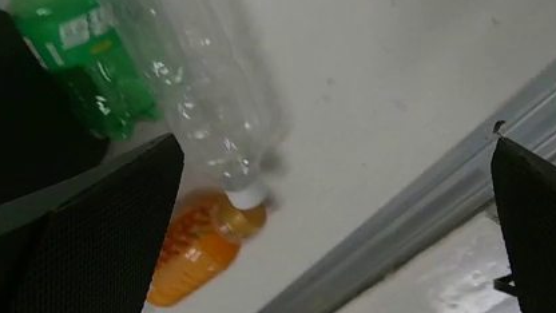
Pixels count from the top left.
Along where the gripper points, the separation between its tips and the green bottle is 145 millimeters.
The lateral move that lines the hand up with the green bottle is 173 millimeters to the left.
